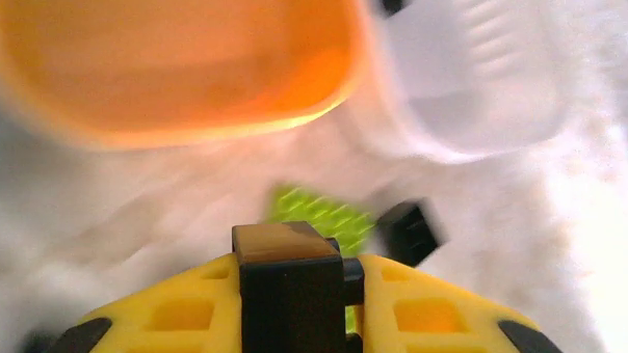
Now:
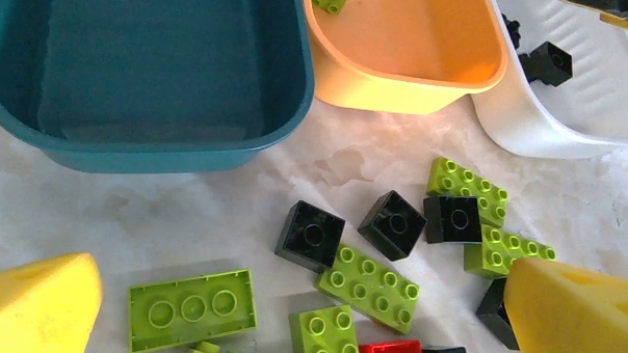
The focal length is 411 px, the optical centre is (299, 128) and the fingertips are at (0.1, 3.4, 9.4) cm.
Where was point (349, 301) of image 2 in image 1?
out of view
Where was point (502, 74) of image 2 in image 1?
[348, 86]
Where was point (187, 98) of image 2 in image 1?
out of view
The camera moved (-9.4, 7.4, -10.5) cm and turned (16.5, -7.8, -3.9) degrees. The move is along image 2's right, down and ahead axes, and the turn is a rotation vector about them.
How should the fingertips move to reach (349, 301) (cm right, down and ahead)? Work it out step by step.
In image 1: out of view, so can't triangulate
Depth: about 24.3 cm
Right of the camera: about 3.0 cm
Down from the camera: about 10.4 cm
From the fingertips = (right, down, depth) - fingertips = (3.0, 10.4, 24.3) - (0.1, 3.4, 9.4) = (2.9, 7.0, 14.9) cm
Is that point where the fingertips would close? no
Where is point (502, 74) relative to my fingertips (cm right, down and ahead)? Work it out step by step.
In image 1: (348, 86)
Lens distortion: small
Without the rotation = (348, 86) rotated by (-16.5, 7.8, 3.9) degrees = (406, 212)
Parallax in y = 212 - 74 = 138 px
Pixels from centre = 212 - 128 = 84 px
Depth = (focal length * move down - pixels from centre * move ahead) / parallax = (411 * 7.4 - 84 * (-10.5)) / 138 = (3041.4 - (-882)) / 138 = 3923.4 / 138 = 28.4 cm
Right of the camera: about 14.2 cm
Down from the camera: about -3.8 cm
From the fingertips = (right, down, depth) - fingertips = (14.2, -3.8, 28.4) - (0.1, 3.4, 9.4) = (14.1, -7.2, 19.0) cm
Is that point where the fingertips would close? no
